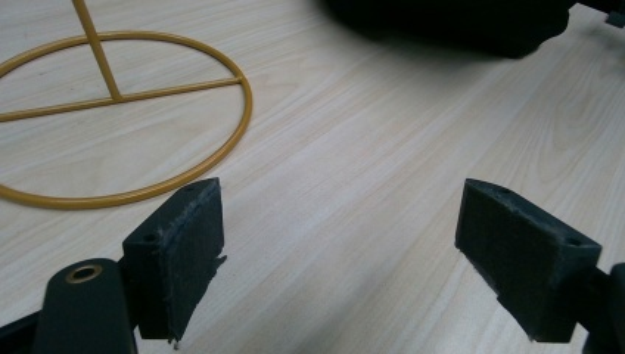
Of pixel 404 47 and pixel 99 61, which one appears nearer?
pixel 99 61

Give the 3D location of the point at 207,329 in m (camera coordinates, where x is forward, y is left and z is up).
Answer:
(0.122, 0.040, -0.059)

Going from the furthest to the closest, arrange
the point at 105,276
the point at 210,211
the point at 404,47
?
the point at 404,47 > the point at 210,211 > the point at 105,276

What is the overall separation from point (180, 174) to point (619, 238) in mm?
244

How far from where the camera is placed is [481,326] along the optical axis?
0.14m

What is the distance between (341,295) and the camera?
0.451 feet

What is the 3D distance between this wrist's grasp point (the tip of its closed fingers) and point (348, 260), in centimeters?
4.9

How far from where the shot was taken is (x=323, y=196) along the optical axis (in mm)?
170

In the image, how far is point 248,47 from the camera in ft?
0.84

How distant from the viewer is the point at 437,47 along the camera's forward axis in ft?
0.98

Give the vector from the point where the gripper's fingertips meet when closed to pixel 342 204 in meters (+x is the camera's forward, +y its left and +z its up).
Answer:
(0.057, -0.006, -0.008)

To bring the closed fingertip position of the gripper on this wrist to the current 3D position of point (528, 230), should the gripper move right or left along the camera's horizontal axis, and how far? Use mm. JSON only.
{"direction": "right", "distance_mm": 38}

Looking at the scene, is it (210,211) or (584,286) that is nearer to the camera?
(584,286)

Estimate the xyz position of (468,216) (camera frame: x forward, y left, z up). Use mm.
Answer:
(93, -46, -12)

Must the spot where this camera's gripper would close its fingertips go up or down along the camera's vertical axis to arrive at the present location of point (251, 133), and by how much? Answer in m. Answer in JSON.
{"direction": "up", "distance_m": 0.033}

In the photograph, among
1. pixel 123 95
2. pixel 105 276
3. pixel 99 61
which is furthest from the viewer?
pixel 123 95

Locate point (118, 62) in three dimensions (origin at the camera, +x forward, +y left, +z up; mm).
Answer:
(222, 135, 80)

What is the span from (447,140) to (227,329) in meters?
0.17

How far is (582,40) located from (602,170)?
23.3 cm

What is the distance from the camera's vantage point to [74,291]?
0.06 metres

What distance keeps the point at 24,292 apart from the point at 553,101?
36.1 cm

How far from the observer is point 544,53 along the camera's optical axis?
321mm

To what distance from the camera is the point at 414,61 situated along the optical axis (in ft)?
0.91

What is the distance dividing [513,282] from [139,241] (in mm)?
85

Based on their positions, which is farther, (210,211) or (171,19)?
(171,19)

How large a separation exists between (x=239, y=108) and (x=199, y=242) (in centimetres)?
14.1

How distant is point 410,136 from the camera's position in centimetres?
21.1
